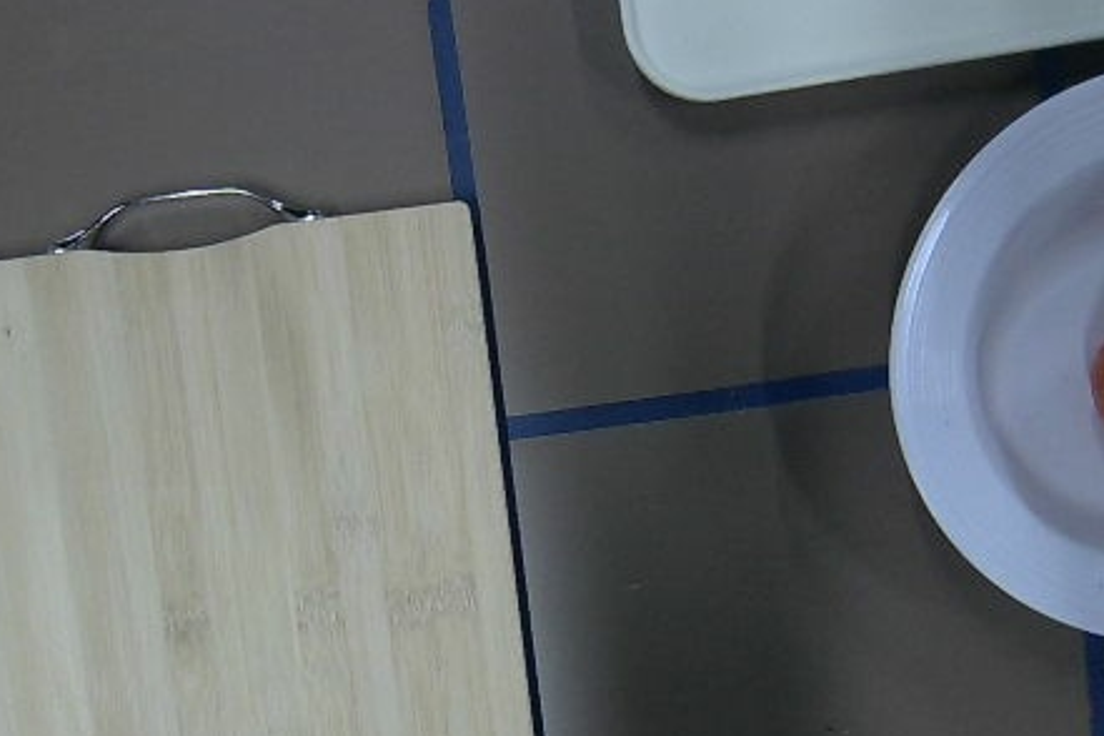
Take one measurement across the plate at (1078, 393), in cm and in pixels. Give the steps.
Real span ≈ 20.7 cm
Endpoints: (1078, 86), (1078, 627)
Span in pixels = 627 − 86 = 541 px
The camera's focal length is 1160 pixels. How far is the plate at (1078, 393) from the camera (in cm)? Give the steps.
Distance = focal length × real span / span in pixels = 1160 × 20.7 / 541 = 44.4 cm
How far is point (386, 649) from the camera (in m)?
0.49
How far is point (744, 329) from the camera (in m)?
0.48
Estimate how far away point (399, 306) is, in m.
0.47
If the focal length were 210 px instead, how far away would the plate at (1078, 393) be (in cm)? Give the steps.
Distance = focal length × real span / span in pixels = 210 × 20.7 / 541 = 8.0 cm
